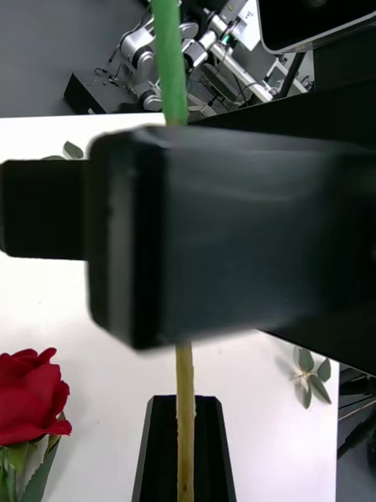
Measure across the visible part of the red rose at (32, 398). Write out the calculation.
Real span ≈ 6.9 cm
Edge pixels: (29, 349), (36, 438)
Span in pixels = √((36 − 29)² + (438 − 349)²) = 89 px
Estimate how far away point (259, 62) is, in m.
2.60
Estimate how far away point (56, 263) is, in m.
0.37
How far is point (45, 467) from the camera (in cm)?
22.5
